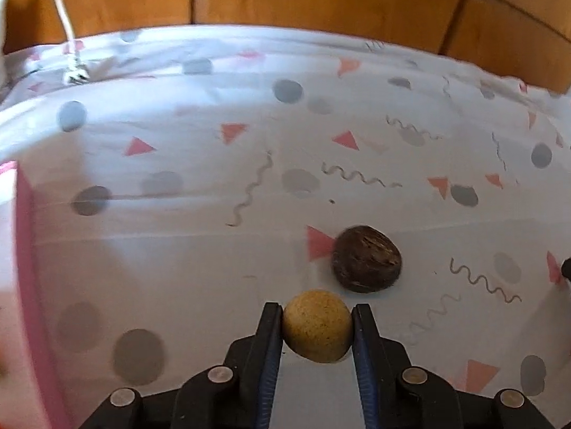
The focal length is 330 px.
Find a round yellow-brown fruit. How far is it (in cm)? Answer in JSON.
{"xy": [316, 318], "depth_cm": 10.6}
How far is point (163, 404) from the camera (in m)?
0.066
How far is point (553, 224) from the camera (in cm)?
28.4
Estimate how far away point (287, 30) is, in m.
0.378
